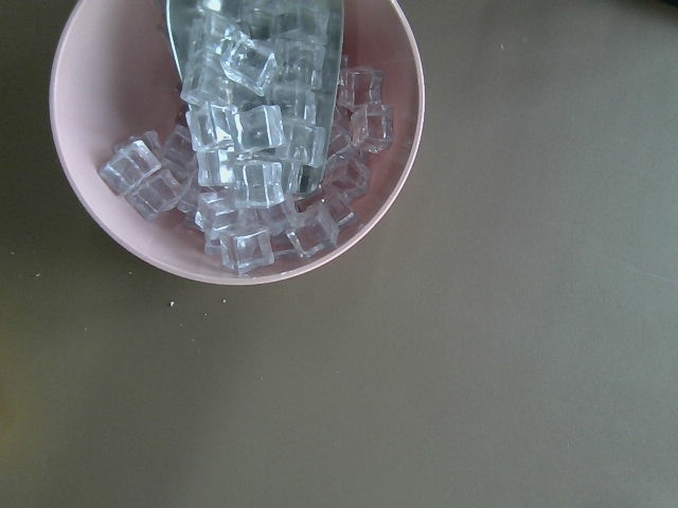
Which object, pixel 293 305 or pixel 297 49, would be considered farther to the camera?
pixel 293 305

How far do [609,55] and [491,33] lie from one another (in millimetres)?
86

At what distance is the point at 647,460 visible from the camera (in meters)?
0.341

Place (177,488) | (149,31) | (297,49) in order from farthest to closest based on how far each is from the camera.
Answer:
(177,488) > (149,31) > (297,49)

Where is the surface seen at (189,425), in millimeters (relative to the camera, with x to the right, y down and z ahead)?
(-105, 121, 340)

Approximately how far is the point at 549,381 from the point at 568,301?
58 millimetres

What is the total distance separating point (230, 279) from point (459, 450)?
0.206 metres

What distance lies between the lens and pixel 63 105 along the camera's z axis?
254 millimetres

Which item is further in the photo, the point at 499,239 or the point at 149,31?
the point at 499,239

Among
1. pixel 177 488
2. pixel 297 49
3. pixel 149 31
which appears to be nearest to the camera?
pixel 297 49

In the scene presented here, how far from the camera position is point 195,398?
1.116 feet

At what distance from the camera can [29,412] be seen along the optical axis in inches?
13.33

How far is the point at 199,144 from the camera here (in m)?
0.263

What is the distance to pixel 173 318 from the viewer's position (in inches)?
13.44

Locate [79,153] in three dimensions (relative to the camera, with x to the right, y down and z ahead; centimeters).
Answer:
(-13.9, -5.2, 26.1)

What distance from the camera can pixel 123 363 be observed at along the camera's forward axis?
34.0 centimetres

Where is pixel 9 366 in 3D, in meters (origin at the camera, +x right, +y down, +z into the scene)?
(-0.230, 0.080, 0.339)

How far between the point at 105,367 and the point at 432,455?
236mm

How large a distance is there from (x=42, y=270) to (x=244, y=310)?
0.468 ft

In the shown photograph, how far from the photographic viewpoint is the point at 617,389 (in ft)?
1.123

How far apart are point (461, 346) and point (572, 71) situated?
0.210m

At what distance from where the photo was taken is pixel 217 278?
0.829 feet

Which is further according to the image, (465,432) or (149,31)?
(465,432)
